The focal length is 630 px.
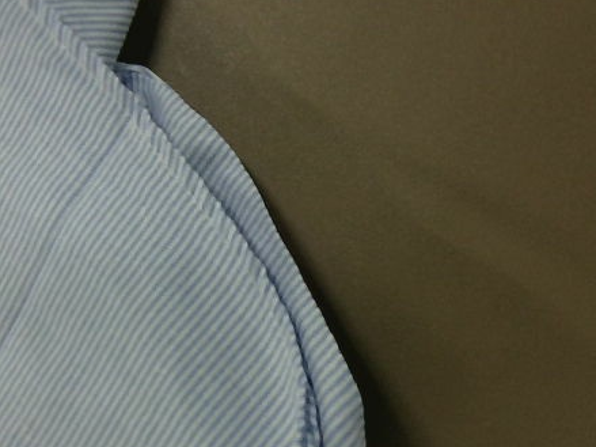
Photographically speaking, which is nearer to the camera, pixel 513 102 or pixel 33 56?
pixel 513 102

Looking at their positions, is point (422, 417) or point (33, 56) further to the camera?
point (33, 56)

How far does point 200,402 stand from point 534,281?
0.324 ft

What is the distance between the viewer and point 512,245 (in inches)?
7.01

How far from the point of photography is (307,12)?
19.7 cm

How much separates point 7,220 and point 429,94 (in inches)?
5.43

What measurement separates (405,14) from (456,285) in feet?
0.269

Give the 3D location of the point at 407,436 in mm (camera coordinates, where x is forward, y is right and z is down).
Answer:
(178, 31, 61)

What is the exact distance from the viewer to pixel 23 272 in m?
0.195

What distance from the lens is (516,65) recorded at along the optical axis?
0.599ft

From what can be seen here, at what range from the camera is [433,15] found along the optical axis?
0.619ft

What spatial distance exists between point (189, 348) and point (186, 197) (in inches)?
1.70

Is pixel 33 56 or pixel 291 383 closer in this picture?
pixel 291 383

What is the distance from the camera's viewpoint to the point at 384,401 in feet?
0.592

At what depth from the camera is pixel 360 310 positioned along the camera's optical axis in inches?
7.26

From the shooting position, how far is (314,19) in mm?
196

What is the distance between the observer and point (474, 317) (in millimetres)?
178

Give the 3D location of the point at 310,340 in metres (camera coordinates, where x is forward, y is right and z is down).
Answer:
(0.169, 0.003, 0.032)

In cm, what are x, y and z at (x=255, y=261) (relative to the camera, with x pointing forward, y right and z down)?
(17.5, -1.2, 1.1)

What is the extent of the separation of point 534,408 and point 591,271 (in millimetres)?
41

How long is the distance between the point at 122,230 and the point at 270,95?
0.201ft
